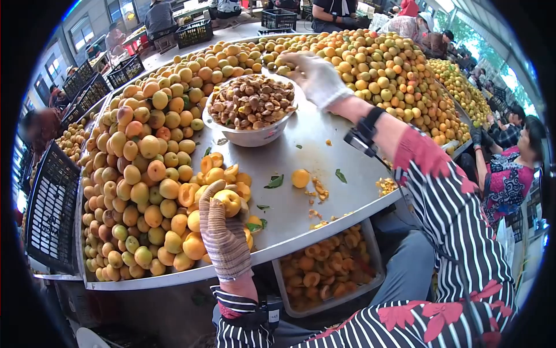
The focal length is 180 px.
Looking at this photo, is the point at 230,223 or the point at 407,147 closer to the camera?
the point at 407,147

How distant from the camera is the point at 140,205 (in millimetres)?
337

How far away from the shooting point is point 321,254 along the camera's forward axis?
51.4 cm

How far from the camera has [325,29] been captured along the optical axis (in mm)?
1014

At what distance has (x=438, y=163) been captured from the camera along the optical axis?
17.7cm

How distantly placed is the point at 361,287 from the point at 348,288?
5.1cm

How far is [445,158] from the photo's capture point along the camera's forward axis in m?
0.170

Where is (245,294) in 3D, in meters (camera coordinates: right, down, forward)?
(-0.061, 0.186, 0.240)

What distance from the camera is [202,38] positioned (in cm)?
160.9

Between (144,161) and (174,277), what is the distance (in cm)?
28.2

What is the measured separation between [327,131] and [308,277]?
1.563 ft

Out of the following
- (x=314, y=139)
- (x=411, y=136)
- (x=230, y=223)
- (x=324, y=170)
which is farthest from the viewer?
(x=314, y=139)

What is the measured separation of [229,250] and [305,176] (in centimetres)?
26.7

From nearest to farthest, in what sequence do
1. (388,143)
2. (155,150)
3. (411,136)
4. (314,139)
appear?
(411,136) → (388,143) → (155,150) → (314,139)

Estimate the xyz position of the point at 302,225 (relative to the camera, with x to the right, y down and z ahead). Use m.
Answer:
(0.048, 0.111, 0.422)

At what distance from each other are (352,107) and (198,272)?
439 mm

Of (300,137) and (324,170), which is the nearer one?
(324,170)

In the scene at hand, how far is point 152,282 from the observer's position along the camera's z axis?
0.904 feet

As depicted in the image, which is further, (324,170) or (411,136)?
(324,170)

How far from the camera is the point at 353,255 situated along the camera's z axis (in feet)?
1.762

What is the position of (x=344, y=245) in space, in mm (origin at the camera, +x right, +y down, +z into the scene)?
(209, 224, 553)

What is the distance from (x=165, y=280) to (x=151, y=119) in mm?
419

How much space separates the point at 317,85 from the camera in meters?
0.273
